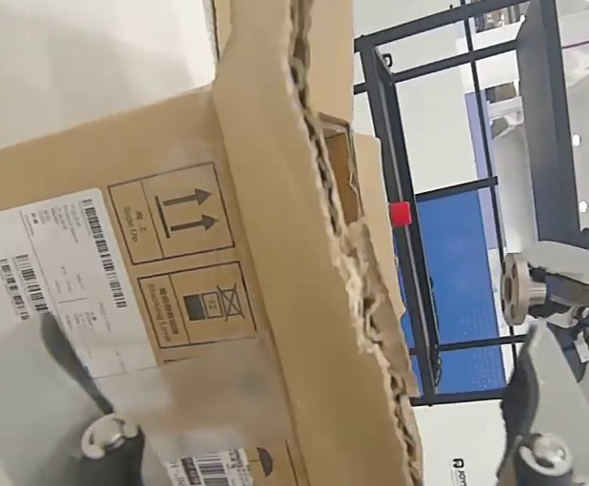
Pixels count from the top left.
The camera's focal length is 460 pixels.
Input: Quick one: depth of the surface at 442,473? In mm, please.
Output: 3351 mm
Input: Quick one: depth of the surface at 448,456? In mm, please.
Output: 3345 mm
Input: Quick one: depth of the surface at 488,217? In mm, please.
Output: 3066 mm
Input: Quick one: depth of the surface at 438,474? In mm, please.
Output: 3363 mm
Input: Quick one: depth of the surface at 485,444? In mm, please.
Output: 3280 mm
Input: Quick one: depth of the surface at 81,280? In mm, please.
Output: 203 mm
